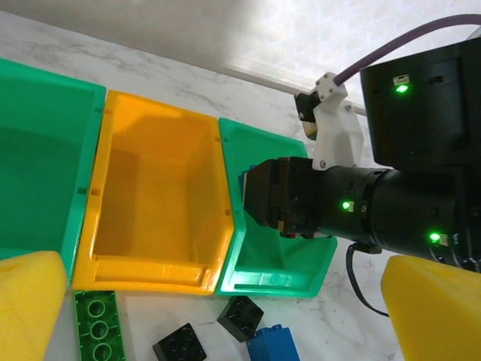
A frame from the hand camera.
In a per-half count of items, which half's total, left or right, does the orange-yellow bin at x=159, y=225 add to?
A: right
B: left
B
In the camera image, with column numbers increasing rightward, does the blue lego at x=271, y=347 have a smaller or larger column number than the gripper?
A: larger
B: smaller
A
